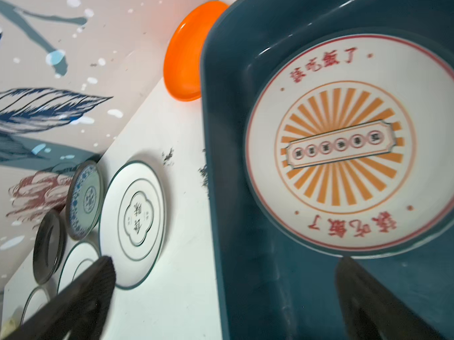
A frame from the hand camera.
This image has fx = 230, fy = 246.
Report the depth value at the shallow round sunburst plate at pixel (369, 139). In cm, please. Reply in plain English.
It's roughly 17.7 centimetres from the lens.
Calculate the end-effector-frame translation, excluding approach, that aligns the gripper with the shallow round sunburst plate at pixel (369, 139). In cm, please. Reply in plain English.
Move the gripper 11.6 centimetres right and 0.7 centimetres up.
